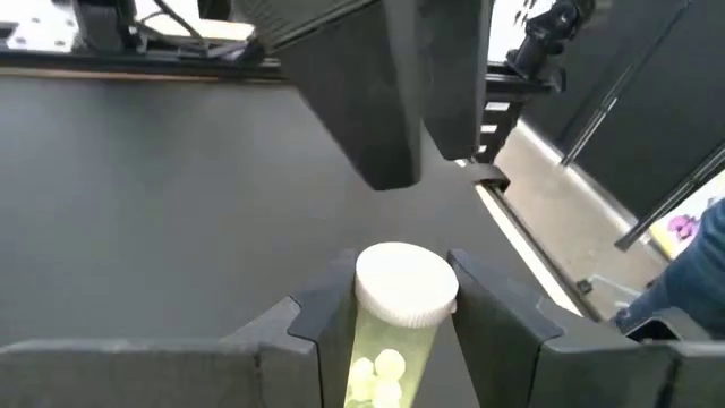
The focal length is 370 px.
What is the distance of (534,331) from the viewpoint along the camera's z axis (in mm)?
61

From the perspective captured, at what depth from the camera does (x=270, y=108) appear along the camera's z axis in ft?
1.371

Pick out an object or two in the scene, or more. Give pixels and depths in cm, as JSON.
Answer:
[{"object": "medicine bottle", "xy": [390, 339], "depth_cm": 8.9}]

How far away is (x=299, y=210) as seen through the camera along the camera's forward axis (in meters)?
0.314

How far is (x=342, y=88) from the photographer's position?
7.7cm

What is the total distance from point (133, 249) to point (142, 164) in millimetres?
94

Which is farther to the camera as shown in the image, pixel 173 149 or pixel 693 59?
pixel 693 59

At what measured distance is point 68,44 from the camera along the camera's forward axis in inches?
14.88

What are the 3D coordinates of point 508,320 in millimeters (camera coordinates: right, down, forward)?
(27, 21, 68)

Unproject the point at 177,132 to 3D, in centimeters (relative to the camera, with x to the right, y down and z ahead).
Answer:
(-18.2, -7.3, 35.3)

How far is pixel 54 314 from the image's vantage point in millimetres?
211

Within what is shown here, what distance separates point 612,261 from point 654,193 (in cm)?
47.3

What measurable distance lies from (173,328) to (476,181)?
31.1 centimetres

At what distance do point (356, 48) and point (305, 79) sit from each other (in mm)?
14

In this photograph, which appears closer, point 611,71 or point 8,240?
point 8,240

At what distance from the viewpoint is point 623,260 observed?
162.9cm

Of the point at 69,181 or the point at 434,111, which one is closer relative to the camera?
the point at 434,111

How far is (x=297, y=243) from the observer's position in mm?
288
